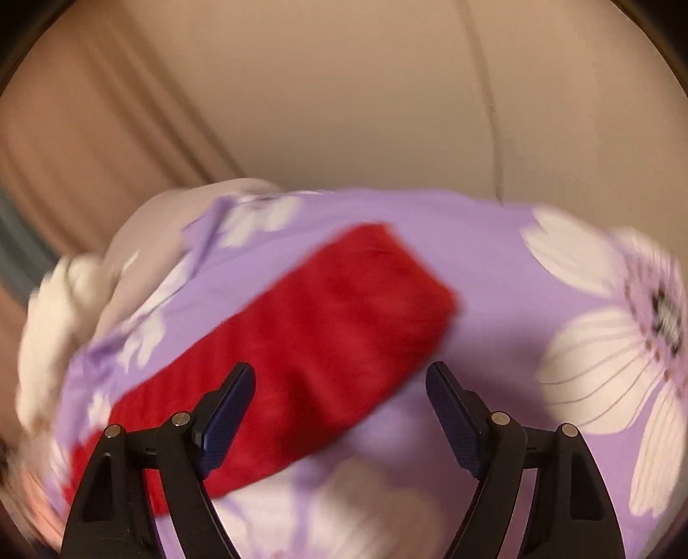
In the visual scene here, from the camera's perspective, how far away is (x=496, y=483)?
4.3 centimetres

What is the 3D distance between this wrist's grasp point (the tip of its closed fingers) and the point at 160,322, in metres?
0.26

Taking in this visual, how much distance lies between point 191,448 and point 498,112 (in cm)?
69.0

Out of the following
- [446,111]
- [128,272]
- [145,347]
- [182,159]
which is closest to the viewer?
[145,347]

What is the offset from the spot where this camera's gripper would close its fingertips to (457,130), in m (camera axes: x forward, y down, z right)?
(0.378, -0.437, 0.278)

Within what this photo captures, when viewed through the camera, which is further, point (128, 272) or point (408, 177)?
point (408, 177)

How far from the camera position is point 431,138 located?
1.860ft

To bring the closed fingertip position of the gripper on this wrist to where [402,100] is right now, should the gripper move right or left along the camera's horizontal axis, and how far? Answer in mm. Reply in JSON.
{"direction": "right", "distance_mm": 147}

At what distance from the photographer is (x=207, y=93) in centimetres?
77.1

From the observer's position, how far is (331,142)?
2.477 feet

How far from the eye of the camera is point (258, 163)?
3.465 ft

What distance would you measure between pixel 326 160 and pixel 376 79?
1.235 ft

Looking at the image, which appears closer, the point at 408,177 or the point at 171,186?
the point at 408,177

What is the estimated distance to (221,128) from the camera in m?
0.94

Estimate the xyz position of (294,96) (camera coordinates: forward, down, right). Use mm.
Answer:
(649, -623, -152)

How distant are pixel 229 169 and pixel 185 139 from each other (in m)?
0.31

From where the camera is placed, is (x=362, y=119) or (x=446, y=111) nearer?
(x=446, y=111)

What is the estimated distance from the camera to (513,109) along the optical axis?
1.234 ft

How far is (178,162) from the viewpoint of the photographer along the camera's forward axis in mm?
997

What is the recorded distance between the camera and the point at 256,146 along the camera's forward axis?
958mm

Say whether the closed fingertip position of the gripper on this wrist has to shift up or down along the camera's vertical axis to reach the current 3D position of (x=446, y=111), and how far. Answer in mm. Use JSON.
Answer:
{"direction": "up", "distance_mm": 473}

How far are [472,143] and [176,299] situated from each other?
26.91 inches

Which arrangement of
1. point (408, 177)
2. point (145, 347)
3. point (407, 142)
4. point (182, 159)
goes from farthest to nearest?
point (182, 159) → point (408, 177) → point (407, 142) → point (145, 347)

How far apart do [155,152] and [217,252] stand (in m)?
1.15

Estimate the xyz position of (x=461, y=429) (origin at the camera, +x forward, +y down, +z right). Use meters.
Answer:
(0.073, 0.045, 0.039)

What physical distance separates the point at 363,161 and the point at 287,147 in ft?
1.09

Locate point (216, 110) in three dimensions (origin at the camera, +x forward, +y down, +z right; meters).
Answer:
(0.848, -0.808, -0.551)
